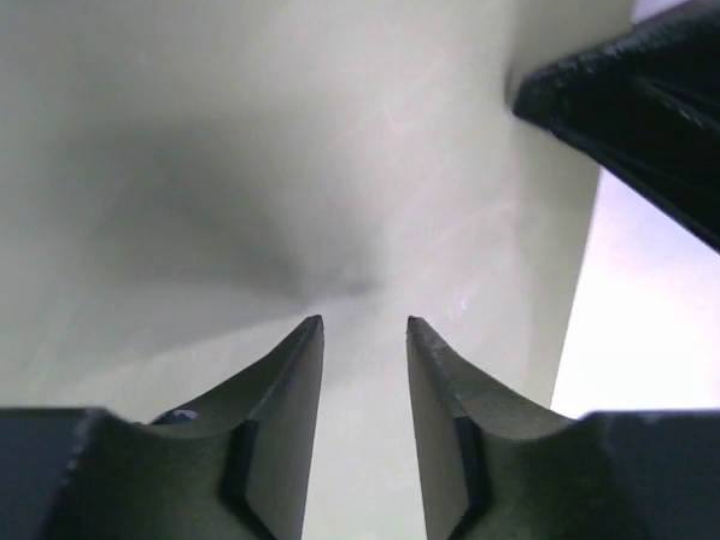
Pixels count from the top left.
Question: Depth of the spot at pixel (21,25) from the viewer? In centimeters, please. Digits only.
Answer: 10.3

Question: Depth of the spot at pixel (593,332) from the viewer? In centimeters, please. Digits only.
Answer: 20.8

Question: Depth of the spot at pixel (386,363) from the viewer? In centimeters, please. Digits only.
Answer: 17.8

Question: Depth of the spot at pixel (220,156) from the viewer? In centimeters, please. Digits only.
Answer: 12.7

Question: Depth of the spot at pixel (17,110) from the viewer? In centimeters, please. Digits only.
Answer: 10.9

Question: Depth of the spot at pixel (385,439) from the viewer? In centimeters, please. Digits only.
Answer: 19.6

